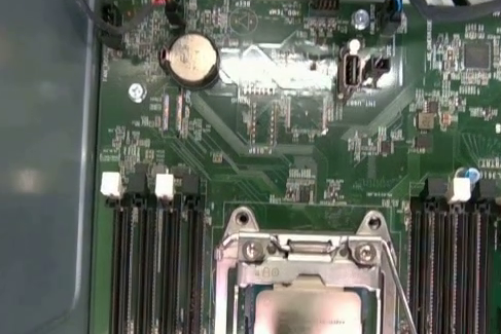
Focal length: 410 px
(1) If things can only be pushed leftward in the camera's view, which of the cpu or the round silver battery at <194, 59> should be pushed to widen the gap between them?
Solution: The round silver battery.
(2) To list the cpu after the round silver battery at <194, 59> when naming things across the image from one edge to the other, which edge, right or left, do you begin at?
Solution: Left.
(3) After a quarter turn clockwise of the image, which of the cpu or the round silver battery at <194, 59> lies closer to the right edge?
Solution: The round silver battery.
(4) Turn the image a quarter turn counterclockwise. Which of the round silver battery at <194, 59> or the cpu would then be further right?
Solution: The cpu.
